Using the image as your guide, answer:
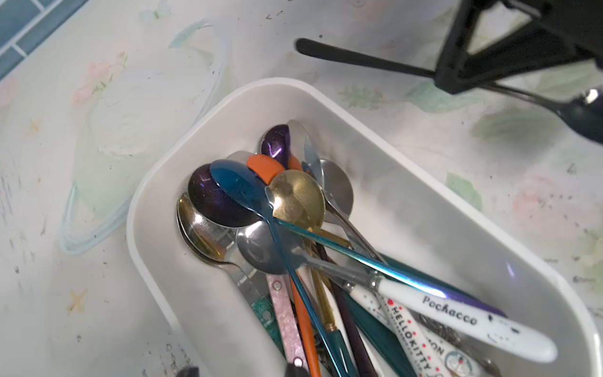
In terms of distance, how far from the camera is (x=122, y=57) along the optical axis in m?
0.35

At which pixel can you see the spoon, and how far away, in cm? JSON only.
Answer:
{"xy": [364, 59], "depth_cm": 30.6}

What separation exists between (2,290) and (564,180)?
1.563 ft

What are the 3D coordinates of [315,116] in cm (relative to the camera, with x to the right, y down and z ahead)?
(0.8, -5.1, 25.3)

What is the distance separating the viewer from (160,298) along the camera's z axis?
186mm

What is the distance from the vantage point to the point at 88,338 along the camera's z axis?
245 mm

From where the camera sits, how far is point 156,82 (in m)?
0.33

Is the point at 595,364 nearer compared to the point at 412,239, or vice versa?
the point at 595,364

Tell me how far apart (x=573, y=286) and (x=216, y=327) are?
9.16 inches

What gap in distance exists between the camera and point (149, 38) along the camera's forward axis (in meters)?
0.36

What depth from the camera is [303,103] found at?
0.25 metres

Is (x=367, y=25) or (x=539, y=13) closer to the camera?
(x=539, y=13)

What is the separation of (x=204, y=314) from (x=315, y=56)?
23.7 cm

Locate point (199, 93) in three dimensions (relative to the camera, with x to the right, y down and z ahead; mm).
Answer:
(-106, -91, 317)

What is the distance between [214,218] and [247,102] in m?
0.09

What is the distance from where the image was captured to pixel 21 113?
345 millimetres

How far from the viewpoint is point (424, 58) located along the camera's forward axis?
0.30 m

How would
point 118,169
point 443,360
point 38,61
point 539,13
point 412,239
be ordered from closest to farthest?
point 539,13 → point 443,360 → point 412,239 → point 118,169 → point 38,61
